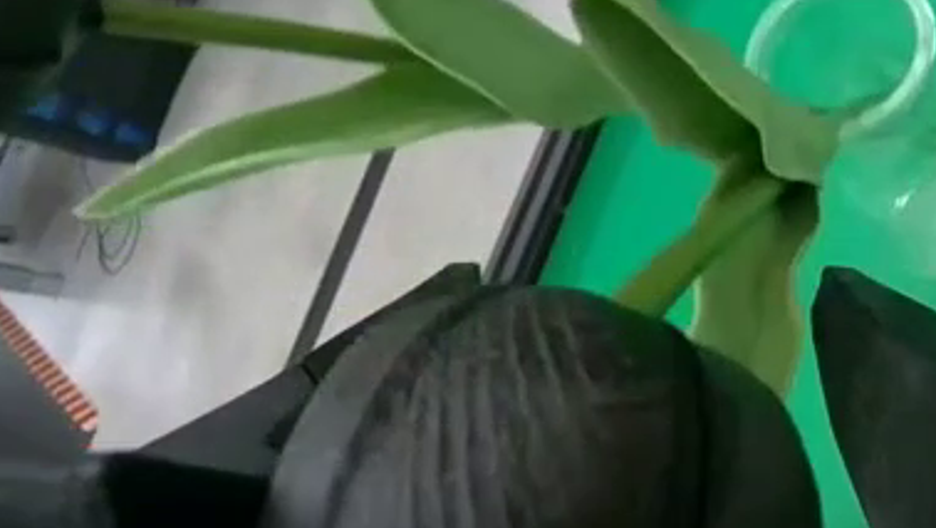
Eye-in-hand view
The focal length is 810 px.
Which way and how far, horizontally and vertically, to line the fingers up with the green stem near x=139, y=18? Roughly is fine.

left: 66 mm, up: 38 mm

